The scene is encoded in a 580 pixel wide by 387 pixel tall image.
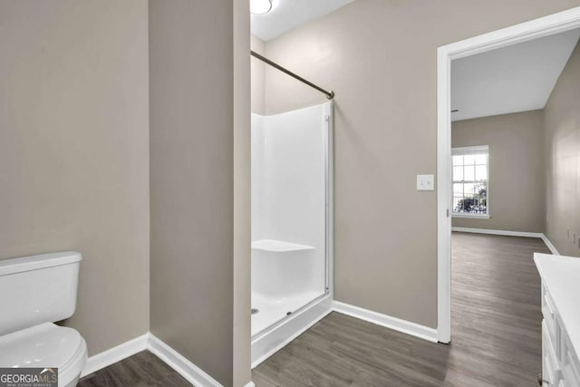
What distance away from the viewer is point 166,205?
5.65ft

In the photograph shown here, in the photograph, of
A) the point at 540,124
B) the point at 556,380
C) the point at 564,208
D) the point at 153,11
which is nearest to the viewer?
the point at 556,380

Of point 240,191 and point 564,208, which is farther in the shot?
point 564,208

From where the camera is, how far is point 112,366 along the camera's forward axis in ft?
5.38

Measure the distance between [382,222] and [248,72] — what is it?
1.47 metres

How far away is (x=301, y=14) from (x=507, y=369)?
304 cm

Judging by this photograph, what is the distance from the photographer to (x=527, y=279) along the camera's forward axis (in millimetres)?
3236

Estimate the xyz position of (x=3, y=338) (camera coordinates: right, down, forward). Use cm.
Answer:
(-119, 60, 116)

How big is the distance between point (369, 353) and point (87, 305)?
1.71m

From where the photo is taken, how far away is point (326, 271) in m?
2.40

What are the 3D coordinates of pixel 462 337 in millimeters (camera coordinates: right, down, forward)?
(1217, 1016, 1967)

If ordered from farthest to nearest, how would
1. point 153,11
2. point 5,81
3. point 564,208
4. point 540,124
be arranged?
point 540,124 → point 564,208 → point 153,11 → point 5,81

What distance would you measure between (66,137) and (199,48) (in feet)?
2.84

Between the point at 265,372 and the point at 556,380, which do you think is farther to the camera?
the point at 265,372

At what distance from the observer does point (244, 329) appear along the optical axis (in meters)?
1.38

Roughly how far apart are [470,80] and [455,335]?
388 centimetres

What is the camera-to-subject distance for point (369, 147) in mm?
2244

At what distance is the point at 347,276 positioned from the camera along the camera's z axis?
7.79 feet

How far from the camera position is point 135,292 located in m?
1.80

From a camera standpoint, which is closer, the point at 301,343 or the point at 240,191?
the point at 240,191

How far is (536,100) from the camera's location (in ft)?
17.0

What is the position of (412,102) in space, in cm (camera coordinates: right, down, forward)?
(89, -65, 202)

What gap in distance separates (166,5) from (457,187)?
735 cm
